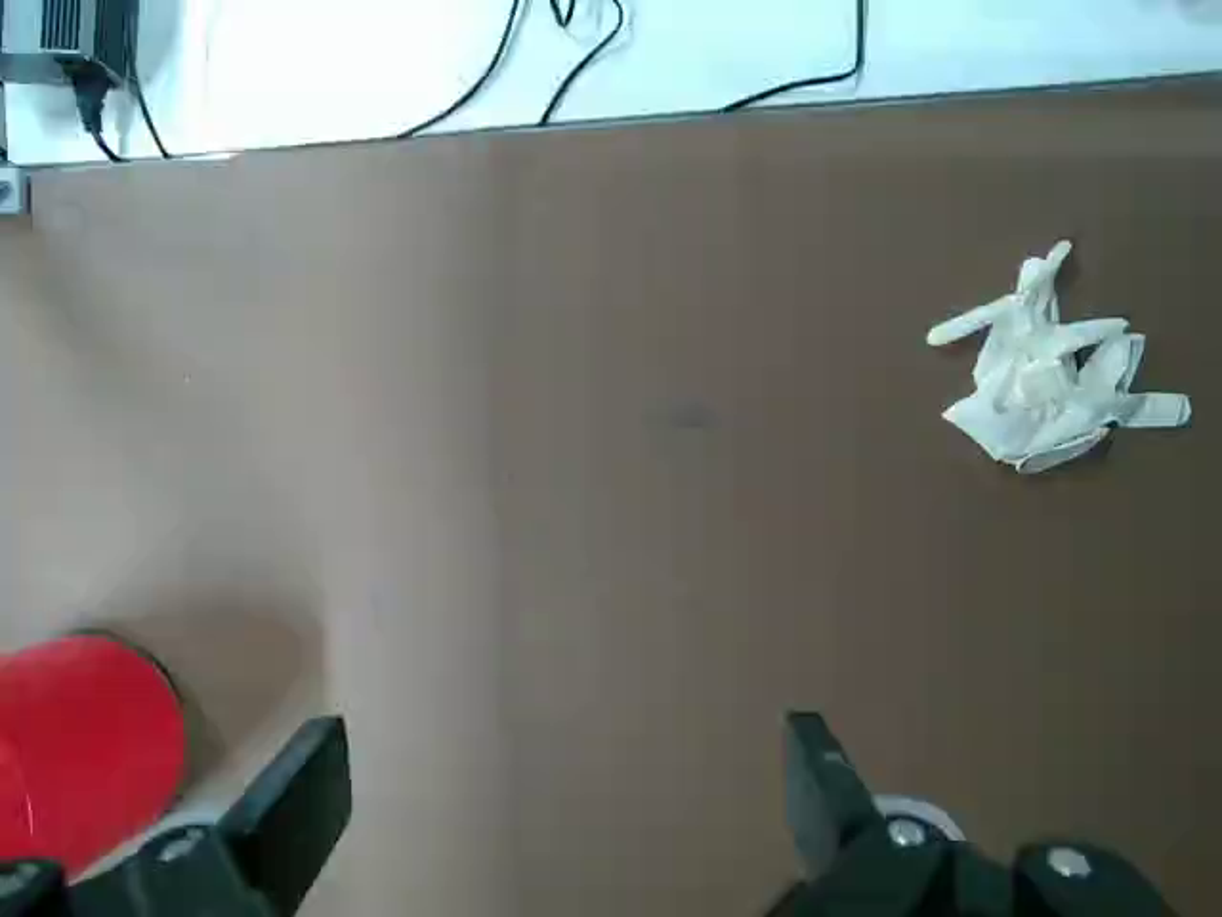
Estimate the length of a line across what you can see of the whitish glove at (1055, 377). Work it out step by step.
Physical size: about 16.0 cm
Edge pixels: (972, 438), (1127, 325)
Size in the image = sqrt((1127 - 972)^2 + (438 - 325)^2) = 192 px
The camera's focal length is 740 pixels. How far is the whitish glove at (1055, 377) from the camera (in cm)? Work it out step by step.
Depth = focal length * physical size / size in the image = 740 * 16.0 / 192 = 61.7 cm
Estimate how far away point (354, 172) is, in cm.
64.4
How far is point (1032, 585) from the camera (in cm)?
61.7
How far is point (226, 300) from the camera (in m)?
0.65
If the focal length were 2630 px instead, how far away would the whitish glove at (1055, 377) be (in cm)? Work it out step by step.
Depth = focal length * physical size / size in the image = 2630 * 16.0 / 192 = 219.2 cm
